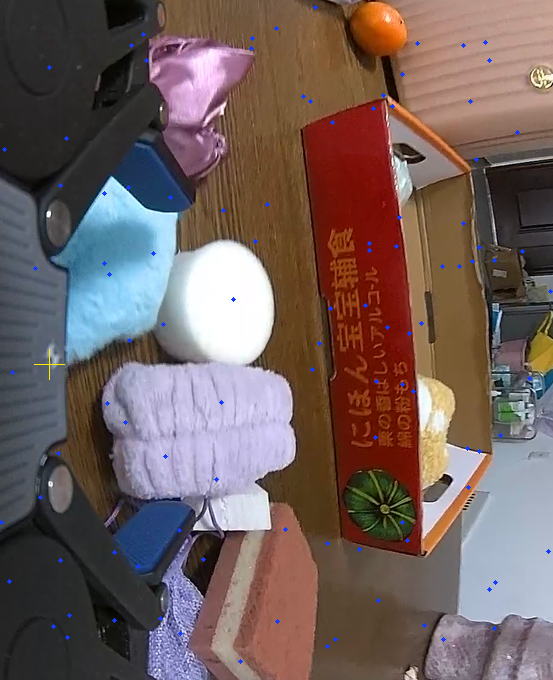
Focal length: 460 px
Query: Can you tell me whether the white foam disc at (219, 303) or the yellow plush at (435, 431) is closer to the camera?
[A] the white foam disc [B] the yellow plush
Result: A
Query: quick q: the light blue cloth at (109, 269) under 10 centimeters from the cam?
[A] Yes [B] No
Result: B
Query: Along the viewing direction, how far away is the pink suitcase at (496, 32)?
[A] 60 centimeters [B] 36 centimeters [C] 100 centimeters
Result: B
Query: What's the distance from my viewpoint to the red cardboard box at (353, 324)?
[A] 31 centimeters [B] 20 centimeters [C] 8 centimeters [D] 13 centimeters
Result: A
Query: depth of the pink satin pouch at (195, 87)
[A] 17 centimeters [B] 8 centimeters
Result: A
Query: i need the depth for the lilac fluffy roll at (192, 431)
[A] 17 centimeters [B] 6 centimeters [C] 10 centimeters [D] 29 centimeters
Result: A
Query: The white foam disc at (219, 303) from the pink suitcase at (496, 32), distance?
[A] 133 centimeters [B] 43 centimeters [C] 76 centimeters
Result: B
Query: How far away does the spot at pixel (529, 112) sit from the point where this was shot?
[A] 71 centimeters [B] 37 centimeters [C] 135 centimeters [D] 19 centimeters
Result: B
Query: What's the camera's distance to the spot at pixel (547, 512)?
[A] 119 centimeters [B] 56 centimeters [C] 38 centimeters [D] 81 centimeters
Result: A
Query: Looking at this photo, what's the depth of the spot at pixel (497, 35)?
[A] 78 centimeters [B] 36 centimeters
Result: B
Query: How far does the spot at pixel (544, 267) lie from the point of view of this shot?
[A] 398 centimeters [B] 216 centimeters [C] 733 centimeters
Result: A
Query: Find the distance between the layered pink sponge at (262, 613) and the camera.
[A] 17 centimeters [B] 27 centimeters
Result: A
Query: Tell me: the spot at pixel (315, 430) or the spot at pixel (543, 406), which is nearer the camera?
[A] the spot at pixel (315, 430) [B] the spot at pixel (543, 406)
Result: A
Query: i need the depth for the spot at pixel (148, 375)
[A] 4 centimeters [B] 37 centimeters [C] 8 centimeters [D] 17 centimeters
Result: D
